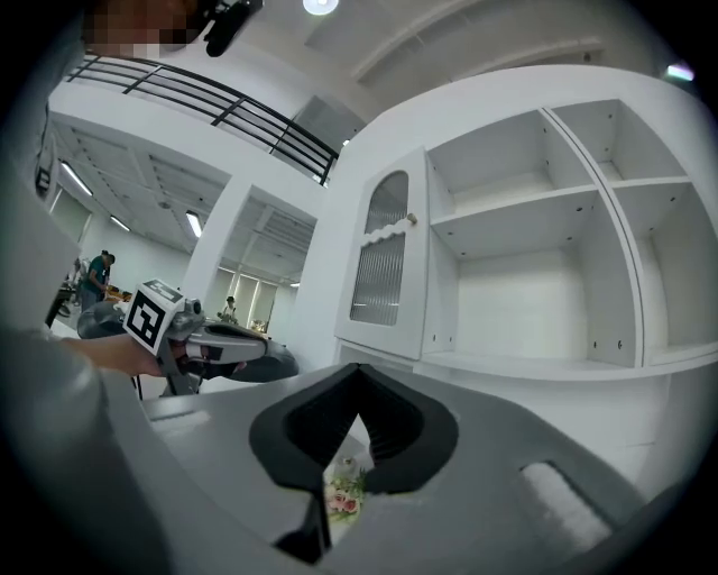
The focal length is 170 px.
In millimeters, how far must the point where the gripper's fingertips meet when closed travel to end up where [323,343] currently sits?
934

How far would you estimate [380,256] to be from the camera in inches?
18.95

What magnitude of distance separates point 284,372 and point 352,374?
2.791 feet

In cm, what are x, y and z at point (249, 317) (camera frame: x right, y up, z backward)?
(-359.2, -106.7, -491.5)

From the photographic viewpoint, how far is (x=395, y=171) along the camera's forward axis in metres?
0.529

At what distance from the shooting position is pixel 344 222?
1212mm

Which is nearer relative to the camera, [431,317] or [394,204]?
[431,317]

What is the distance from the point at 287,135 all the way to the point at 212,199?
4.347ft

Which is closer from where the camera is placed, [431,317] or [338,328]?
[431,317]

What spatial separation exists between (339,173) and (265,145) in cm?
96.8

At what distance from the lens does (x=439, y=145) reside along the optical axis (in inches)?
16.67

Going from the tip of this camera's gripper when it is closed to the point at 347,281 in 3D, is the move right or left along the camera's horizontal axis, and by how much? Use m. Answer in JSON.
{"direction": "left", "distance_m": 0.035}

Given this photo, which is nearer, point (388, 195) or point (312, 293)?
point (388, 195)

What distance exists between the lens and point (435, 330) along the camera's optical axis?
37.1 centimetres

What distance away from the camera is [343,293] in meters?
0.549

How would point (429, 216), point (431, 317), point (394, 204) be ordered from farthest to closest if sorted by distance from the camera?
point (394, 204)
point (429, 216)
point (431, 317)

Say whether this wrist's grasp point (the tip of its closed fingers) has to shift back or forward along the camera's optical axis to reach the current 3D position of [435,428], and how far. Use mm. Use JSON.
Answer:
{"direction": "back", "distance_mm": 61}

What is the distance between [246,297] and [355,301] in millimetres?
5711

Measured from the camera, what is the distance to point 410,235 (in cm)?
41.0

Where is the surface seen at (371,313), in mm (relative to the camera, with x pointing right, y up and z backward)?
(32, -78, -447)

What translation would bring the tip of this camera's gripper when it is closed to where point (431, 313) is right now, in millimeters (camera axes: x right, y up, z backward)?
(166, -12, -252)

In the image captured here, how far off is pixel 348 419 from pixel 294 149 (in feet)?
8.238

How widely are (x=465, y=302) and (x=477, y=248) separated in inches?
6.71

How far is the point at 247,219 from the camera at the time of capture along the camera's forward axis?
6.519 ft

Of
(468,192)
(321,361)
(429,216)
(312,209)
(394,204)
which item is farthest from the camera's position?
(312,209)

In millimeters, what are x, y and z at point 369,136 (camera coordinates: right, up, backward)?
(103, 1566, -1457)

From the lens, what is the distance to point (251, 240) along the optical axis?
254.8 cm
